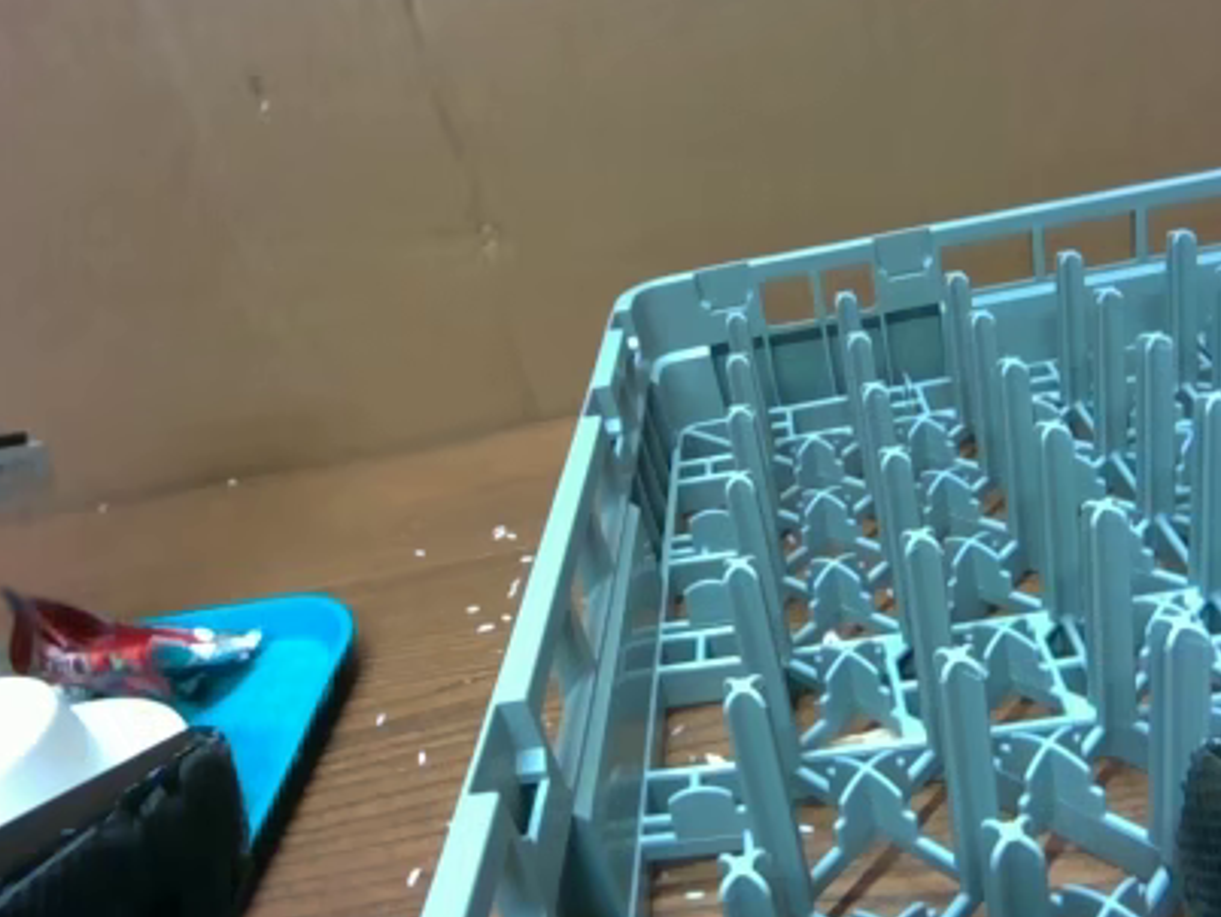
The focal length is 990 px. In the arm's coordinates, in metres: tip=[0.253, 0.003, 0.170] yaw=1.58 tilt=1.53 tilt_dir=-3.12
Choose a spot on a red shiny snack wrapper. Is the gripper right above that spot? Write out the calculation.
Red shiny snack wrapper: at (104, 657)
Where the gripper would land: below the picture
Error right in the picture ≈ -0.300 m
Error up in the picture ≈ 0.260 m
Picture right, in the arm's axes = (cos(yaw), sin(yaw)) = (cos(1.58), sin(1.58)) = (-0.009, 1.000)
Picture up, in the arm's axes = (-sin(yaw), cos(yaw)) = (-1.000, -0.009)
Move = error right × picture right + error up × picture up = -0.300 × (-0.009, 1.000) + 0.260 × (-1.000, -0.009) = (-0.257, -0.302) m
Goal = tip + move = (0.253, 0.003) + (-0.257, -0.302) = (-0.004, -0.299) m
Distance to move = √((-0.257)² + (-0.302)²) = 0.397 m
Lined up (within 0.02 m)? 0.397 ≥ 0.02, so no
